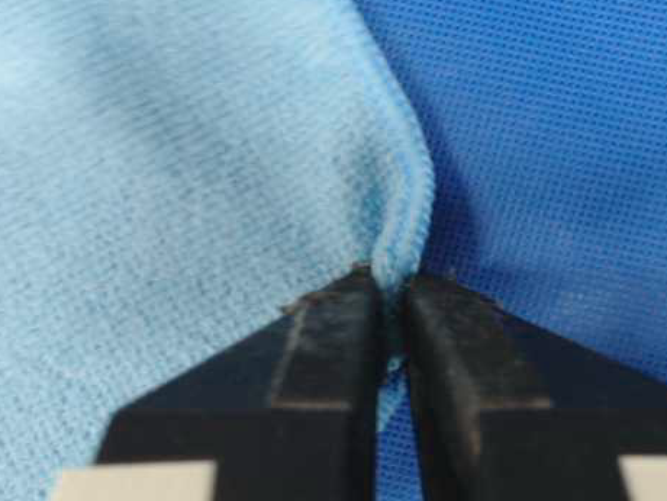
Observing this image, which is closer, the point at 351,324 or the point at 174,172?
the point at 351,324

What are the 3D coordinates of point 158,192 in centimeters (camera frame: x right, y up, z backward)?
(-2.9, 1.0, -15.6)

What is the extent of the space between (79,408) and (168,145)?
4.5cm

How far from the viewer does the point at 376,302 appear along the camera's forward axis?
132mm

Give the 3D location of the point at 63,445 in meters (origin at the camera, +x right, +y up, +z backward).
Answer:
(-0.044, -0.032, -0.154)

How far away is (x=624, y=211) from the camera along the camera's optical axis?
0.16 meters

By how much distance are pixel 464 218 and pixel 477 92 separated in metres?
0.02

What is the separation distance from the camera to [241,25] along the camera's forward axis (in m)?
0.16

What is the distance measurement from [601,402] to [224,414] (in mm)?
35

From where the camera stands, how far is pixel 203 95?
0.16 metres

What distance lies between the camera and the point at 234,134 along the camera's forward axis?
15.7 cm

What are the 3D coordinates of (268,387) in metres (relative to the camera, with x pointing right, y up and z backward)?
(-0.006, -0.014, -0.095)

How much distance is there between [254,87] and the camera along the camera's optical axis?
15.8 cm

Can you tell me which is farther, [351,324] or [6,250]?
[6,250]

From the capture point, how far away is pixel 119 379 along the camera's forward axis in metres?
0.15

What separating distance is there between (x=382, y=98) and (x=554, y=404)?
7.7 centimetres

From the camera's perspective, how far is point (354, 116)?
6.07 inches

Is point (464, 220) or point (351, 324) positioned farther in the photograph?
point (464, 220)

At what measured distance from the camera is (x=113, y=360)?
155 millimetres
